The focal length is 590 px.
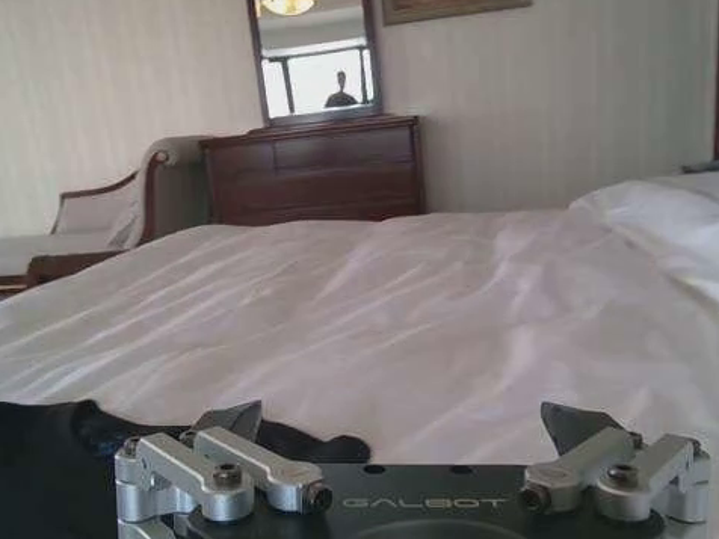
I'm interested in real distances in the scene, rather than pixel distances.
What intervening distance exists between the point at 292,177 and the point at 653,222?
2.29m

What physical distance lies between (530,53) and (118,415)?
320.5 cm

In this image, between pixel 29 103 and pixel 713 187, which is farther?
pixel 29 103

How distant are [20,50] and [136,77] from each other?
0.77 metres

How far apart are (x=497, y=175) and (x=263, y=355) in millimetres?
2973

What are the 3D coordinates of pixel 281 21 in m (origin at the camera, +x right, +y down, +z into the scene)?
(-0.437, -1.399, 3.361)

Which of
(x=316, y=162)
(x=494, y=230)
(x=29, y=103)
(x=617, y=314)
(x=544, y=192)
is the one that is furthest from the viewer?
(x=29, y=103)

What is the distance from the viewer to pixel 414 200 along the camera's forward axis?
303.8 centimetres

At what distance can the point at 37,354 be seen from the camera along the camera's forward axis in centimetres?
76.5

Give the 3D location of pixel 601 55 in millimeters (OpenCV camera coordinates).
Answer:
(1319, -1166, 3177)

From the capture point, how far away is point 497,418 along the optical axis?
0.49m

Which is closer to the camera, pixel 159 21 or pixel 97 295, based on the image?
pixel 97 295

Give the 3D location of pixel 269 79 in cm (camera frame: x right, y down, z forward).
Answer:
(-51.9, -110.2, 345.2)

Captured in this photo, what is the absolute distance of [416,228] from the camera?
1.28m

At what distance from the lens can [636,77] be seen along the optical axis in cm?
317.6

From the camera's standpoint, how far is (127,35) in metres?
3.56

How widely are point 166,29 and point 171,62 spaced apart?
7.36 inches

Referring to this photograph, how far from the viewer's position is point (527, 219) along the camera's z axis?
4.340 feet

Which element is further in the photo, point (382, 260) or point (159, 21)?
point (159, 21)

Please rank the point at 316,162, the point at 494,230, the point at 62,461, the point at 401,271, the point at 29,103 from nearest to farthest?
the point at 62,461 → the point at 401,271 → the point at 494,230 → the point at 316,162 → the point at 29,103

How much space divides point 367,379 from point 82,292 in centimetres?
69.8

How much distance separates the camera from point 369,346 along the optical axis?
66.0cm

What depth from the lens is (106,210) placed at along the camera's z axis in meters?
3.69
